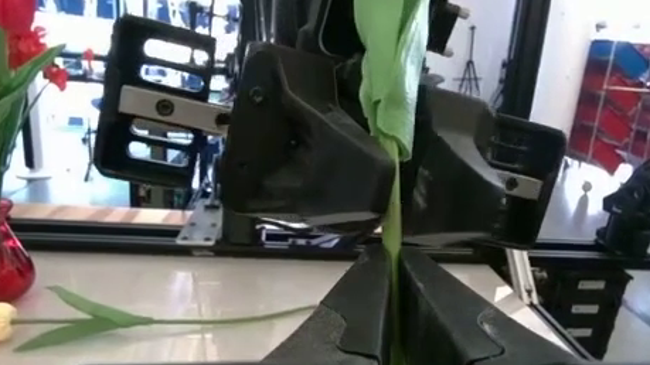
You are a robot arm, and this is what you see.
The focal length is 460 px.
Input: Depth-wise, point (315,249) or point (121,307): which comes first? Tell me briefly.
Output: Comparing point (315,249) and point (121,307), the smaller distance from the camera belongs to point (121,307).
Input: From this vantage point, how far off is point (72,178)? [centimeters] Tell me briefly.
Output: The depth of point (72,178) is 378 cm.
Input: What's the depth to point (53,337)? [centimeters] Tell me briefly.
Output: Point (53,337) sits 43 cm from the camera.
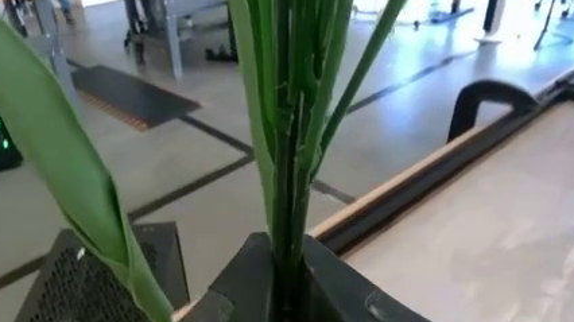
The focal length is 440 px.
Input: Depth-wise, point (357,264) or point (295,152): which comes first? Tell me briefly.
Output: Comparing point (357,264) and point (295,152), the smaller distance from the camera belongs to point (295,152).
Input: From this vantage point, how far off is point (173,31)? [centimeters] Tell me briefly.
Output: The depth of point (173,31) is 321 cm.
Input: What's the depth to point (148,123)? [centimeters] Tell me briefly.
Output: Point (148,123) sits 266 cm from the camera.
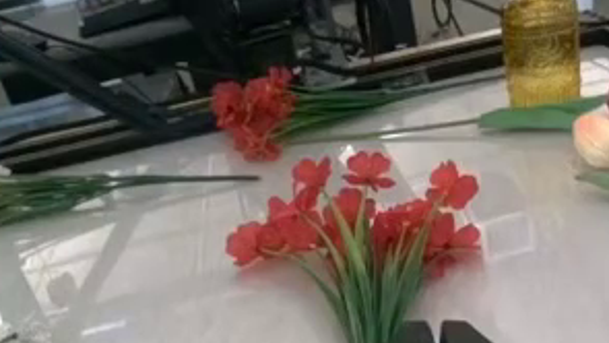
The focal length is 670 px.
Input: Depth-wise, point (298,40) or point (3,329): which comes first? Tell me briefly.
Output: Comparing point (298,40) and point (3,329), the smaller distance from the camera belongs to point (3,329).
Input: From this vantage point, how far off is point (166,290)? [centimeters] Tell me briefly.
Output: The depth of point (166,290) is 45 cm.
Input: What's the depth to point (453,277)? [centimeters] Tell me briefly.
Output: Point (453,277) sits 38 cm from the camera.
